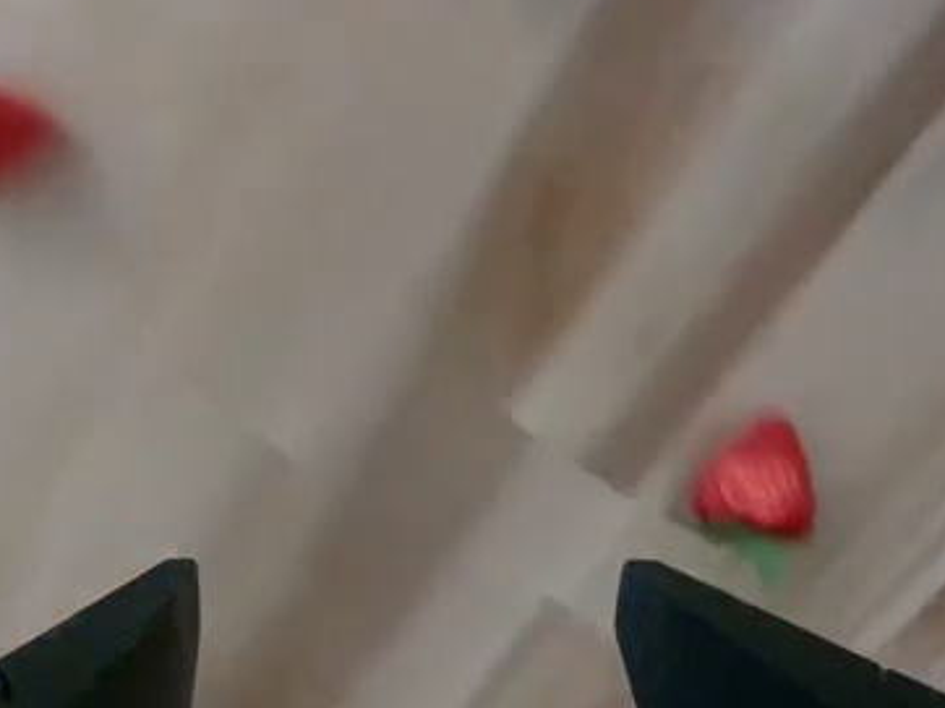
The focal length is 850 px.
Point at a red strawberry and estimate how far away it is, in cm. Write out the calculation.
Location: (753, 487)
Edges: (698, 475), (810, 475)
Span in pixels = 810 − 698 = 112 px
True span ≈ 2.8 cm
Distance from the camera = focal length × true span / span in pixels = 850 × 2.8 / 112 = 21.2 cm
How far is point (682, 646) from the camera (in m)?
0.090
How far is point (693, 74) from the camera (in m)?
0.218
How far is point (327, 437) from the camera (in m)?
0.262
